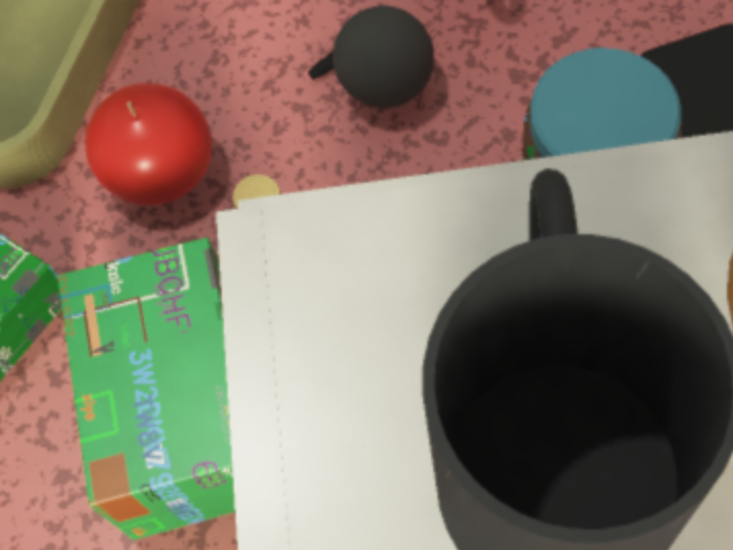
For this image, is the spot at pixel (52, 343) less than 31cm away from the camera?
No.

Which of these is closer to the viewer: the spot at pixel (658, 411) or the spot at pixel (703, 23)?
The spot at pixel (658, 411) is closer to the camera.

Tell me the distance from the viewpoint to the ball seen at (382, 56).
It's roughly 62.7cm from the lens.

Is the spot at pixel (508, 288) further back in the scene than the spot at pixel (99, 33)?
No.

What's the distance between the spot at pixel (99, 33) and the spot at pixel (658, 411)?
Somewhere around 44.2cm.

